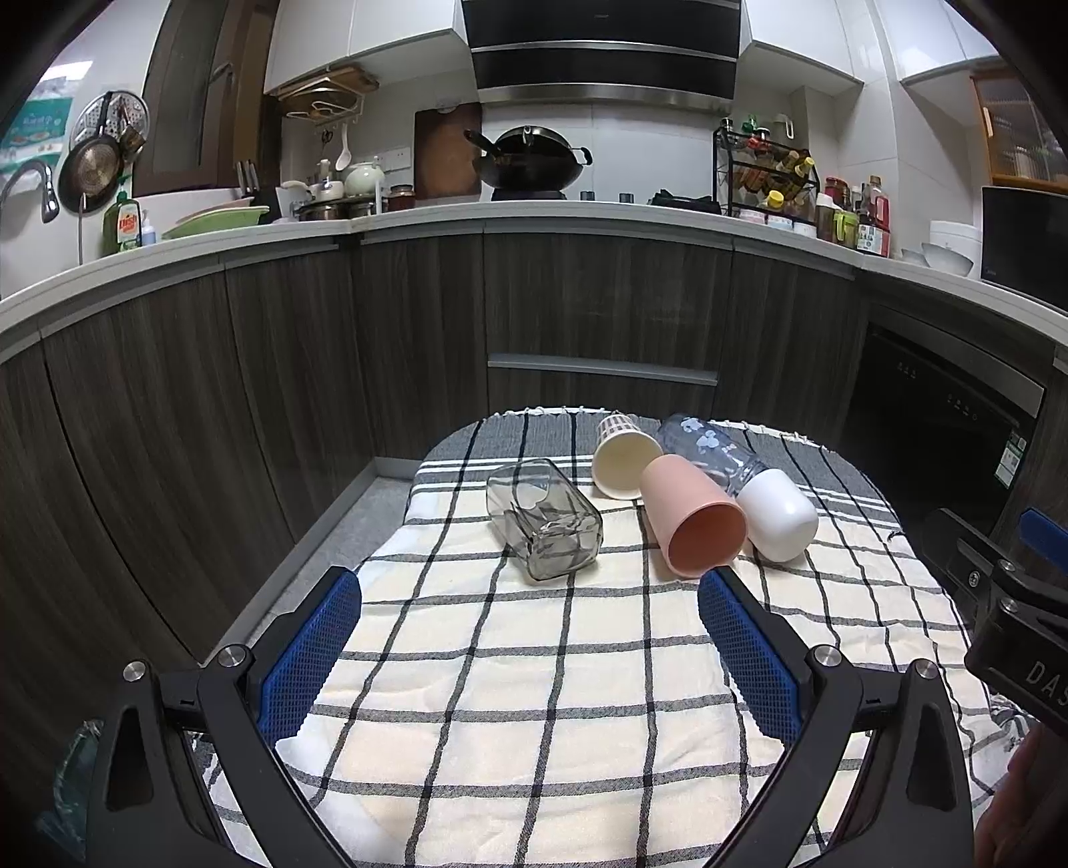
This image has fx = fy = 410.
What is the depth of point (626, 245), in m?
0.833
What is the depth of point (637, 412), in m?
1.025
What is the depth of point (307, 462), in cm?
91.3
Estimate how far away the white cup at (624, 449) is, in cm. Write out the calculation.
True size ≈ 7.5 cm
Edges: (602, 492), (637, 426)
Size in the image = √((637 − 602)² + (492 − 426)²) = 75 px
Depth = focal length × true size ÷ size in the image = 410 × 7.5 ÷ 75 = 41.0 cm
